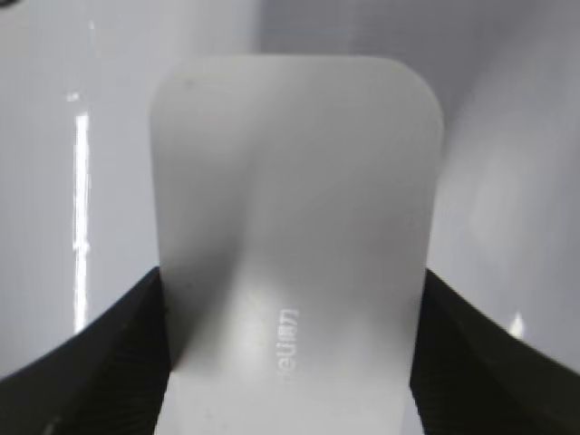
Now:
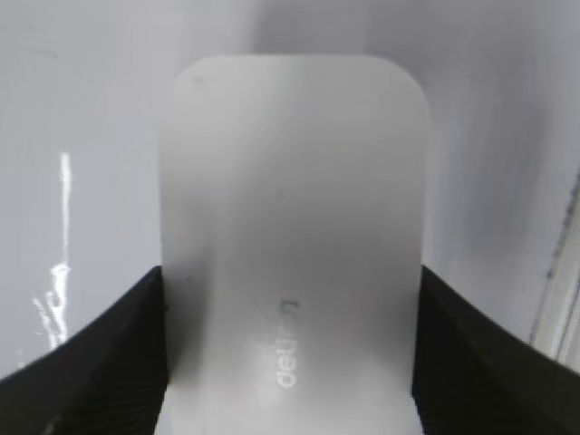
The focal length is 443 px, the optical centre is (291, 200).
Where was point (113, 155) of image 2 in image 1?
out of view
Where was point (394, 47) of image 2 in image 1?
out of view
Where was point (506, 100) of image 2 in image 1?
out of view
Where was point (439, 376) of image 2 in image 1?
on the gripper
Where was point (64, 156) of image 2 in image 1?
out of view
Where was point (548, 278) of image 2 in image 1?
out of view
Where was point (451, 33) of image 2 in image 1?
out of view
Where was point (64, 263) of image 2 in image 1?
out of view
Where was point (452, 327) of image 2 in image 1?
on the gripper
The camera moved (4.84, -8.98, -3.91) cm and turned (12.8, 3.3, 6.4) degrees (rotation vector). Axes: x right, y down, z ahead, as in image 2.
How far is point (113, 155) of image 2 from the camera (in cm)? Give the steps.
Match in image 1: out of view, so can't triangulate
Estimated depth ~ 18.8 cm
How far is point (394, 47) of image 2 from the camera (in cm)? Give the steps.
Match in image 1: out of view, so can't triangulate
Estimated depth ~ 17.0 cm
